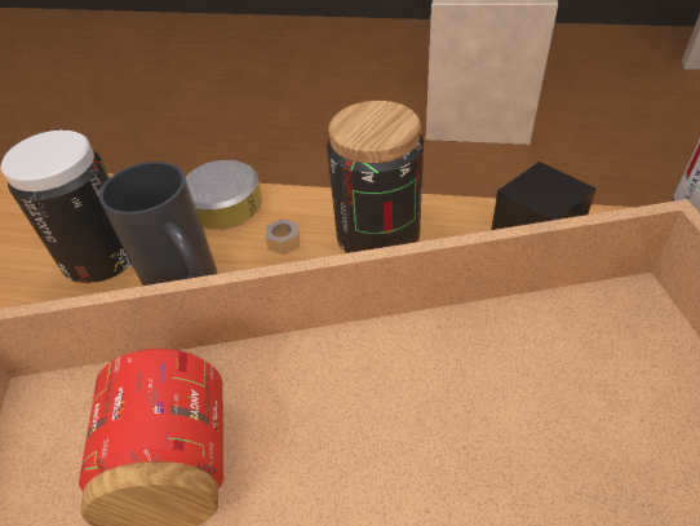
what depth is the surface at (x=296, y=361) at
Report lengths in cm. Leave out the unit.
46.7
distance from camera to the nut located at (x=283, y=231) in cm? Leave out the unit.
58.1
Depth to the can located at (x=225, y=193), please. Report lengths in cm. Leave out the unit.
58.7
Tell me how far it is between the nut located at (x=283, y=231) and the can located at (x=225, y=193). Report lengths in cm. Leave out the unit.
7.4
